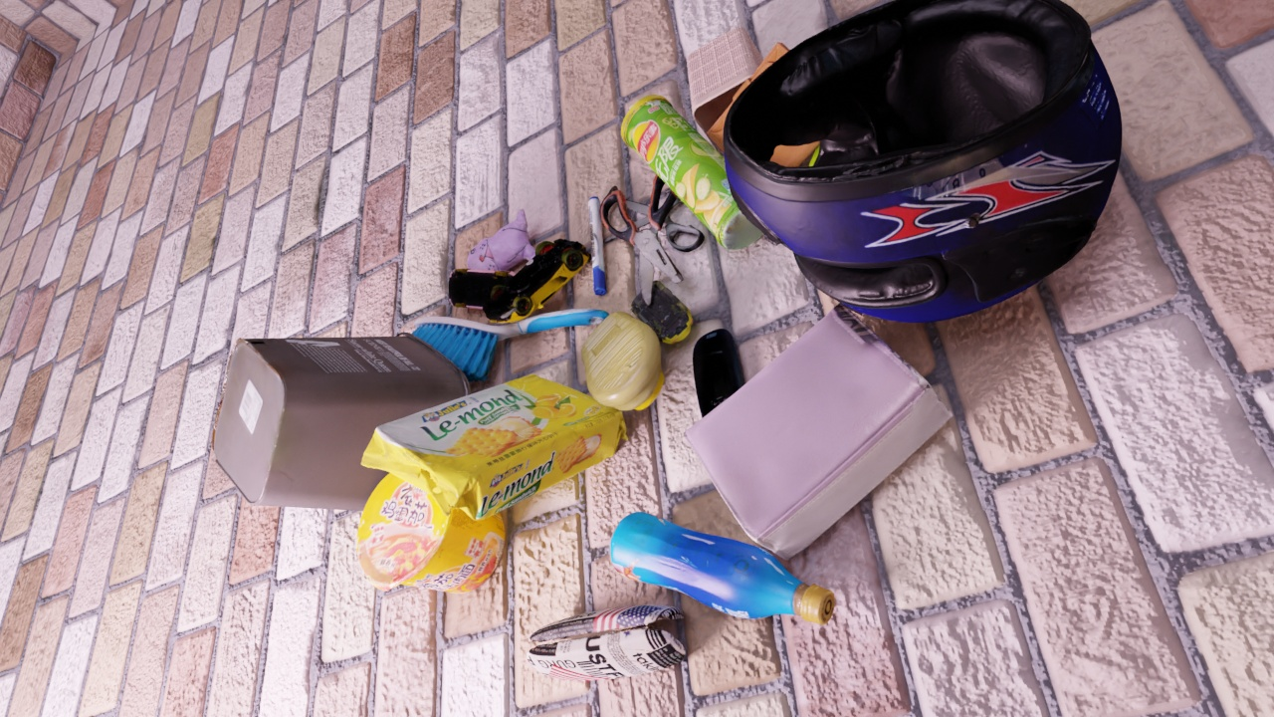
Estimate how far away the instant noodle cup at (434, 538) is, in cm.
100.9
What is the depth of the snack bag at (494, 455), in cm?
95.5
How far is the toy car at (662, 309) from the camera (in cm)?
102.2
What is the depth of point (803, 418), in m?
0.770
